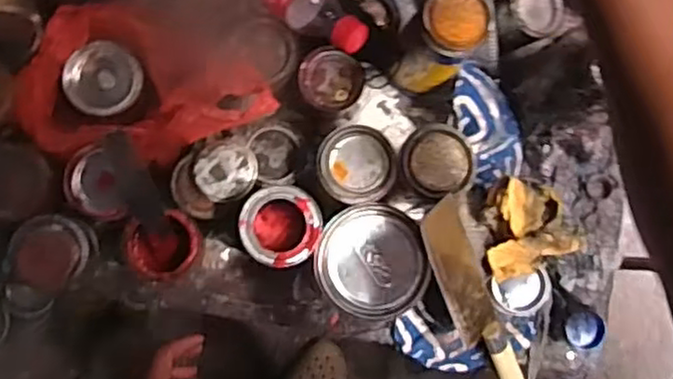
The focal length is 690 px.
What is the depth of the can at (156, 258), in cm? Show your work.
Endpoints: (123, 244), (202, 244)
Actual span ≈ 8.0 cm
Span in pixels = 202 − 123 = 79 px
Depth = focal length × actual span / span in pixels = 690 × 8.0 / 79 = 69.9 cm
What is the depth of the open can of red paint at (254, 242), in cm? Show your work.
Endpoints: (237, 226), (323, 226)
Actual span ≈ 8.4 cm
Span in pixels = 323 − 237 = 86 px
Depth = focal length × actual span / span in pixels = 690 × 8.4 / 86 = 67.4 cm
